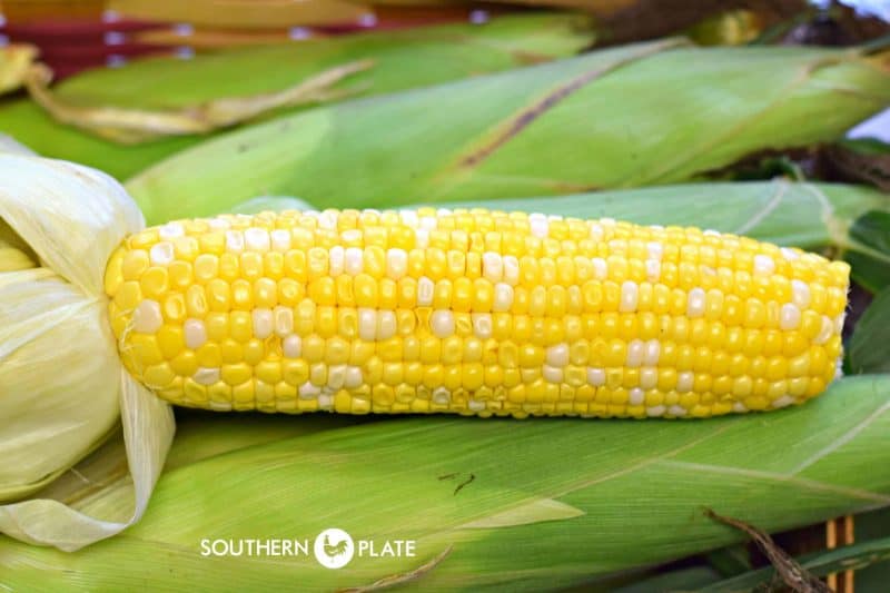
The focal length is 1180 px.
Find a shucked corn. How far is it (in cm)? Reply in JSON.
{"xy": [473, 314], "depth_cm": 28.1}
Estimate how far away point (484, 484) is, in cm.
29.3
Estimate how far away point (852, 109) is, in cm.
38.7
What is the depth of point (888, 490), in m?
0.300
